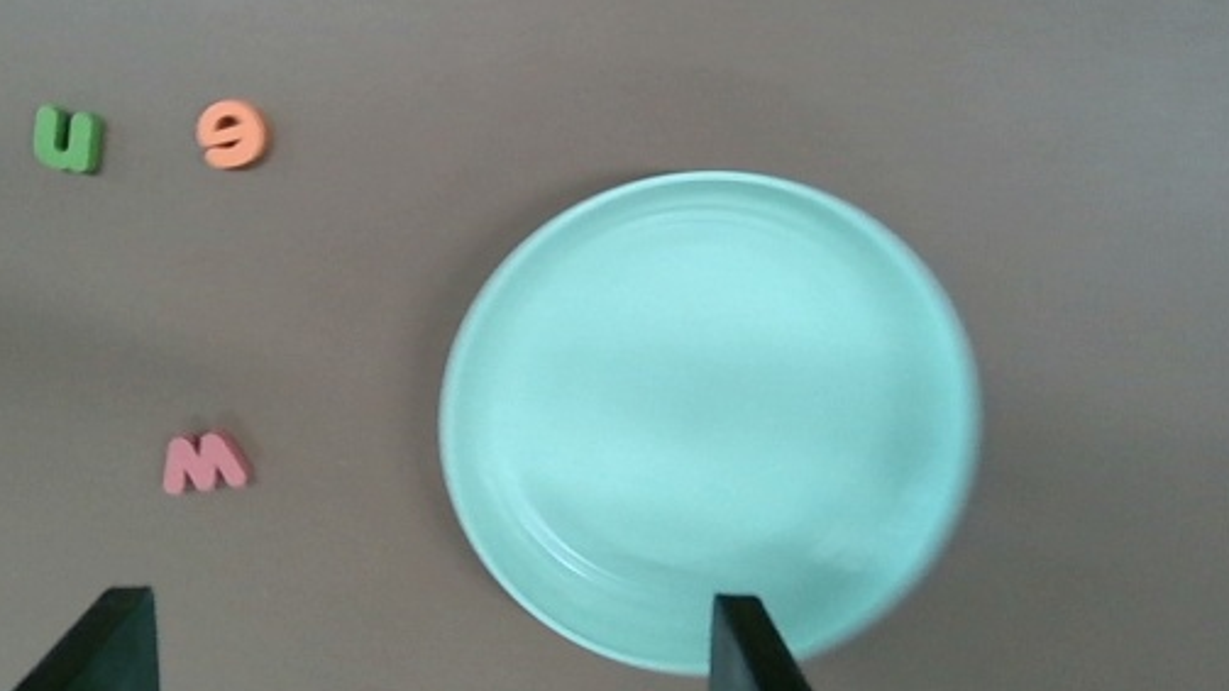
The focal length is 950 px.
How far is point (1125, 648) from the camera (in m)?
0.39
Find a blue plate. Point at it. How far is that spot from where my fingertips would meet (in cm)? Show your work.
Where the fingertips would meet: pixel (442, 616), depth ≈ 16.4 cm
Blue plate: pixel (712, 379), depth ≈ 37.3 cm
Ahead = object depth - fingertip depth = 37.3 - 16.4 = 20.9 cm
Right of the fingertips ≈ 9.3 cm
Down from the fingertips ≈ -1.7 cm
Straight-line distance = √(ahead² + right² + down²) = √(20.9² + 9.3² + (-1.7)²) = 22.9 cm
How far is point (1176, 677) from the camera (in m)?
0.39
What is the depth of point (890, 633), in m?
0.39
